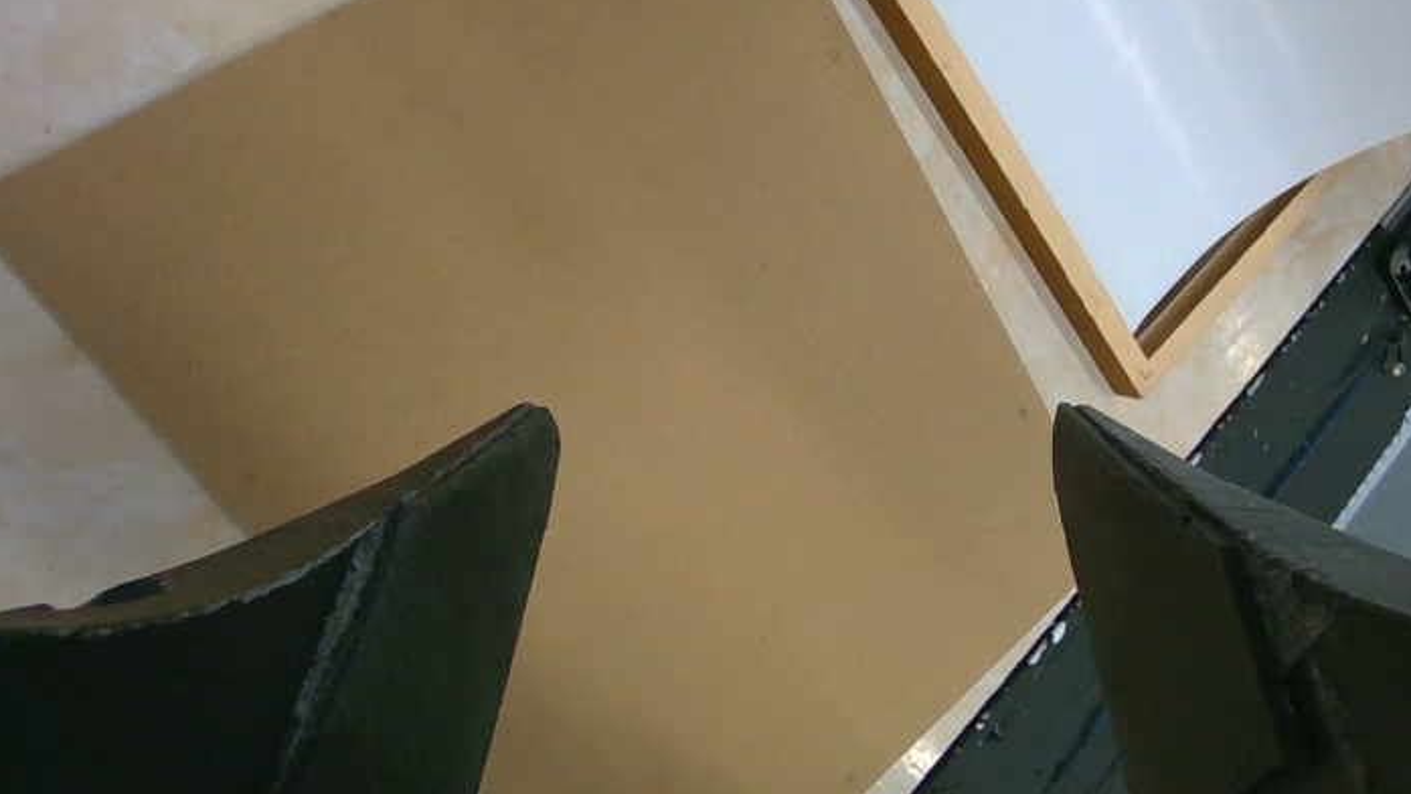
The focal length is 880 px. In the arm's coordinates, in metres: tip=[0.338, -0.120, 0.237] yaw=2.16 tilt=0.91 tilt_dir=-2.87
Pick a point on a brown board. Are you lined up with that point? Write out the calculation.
Brown board: at (545, 189)
Going straight down, the gripper lands at: (597, 346)
Offset right in the picture ≈ -0.020 m
Offset up in the picture ≈ 0.062 m
Picture right, in the arm's axes = (cos(yaw), sin(yaw)) = (cos(2.16), sin(2.16)) = (-0.556, 0.831)
Picture up, in the arm's axes = (-sin(yaw), cos(yaw)) = (-0.831, -0.556)
Move = offset right × picture right + offset up × picture up = -0.020 × (-0.556, 0.831) + 0.062 × (-0.831, -0.556) = (-0.040, -0.051) m
New position = tip + move = (0.338, -0.120) + (-0.040, -0.051) = (0.298, -0.171) m
Length of the move = √((-0.040)² + (-0.051)²) = 0.065 m
Lined up (within 0.02 m)? 0.065 ≥ 0.02, so no
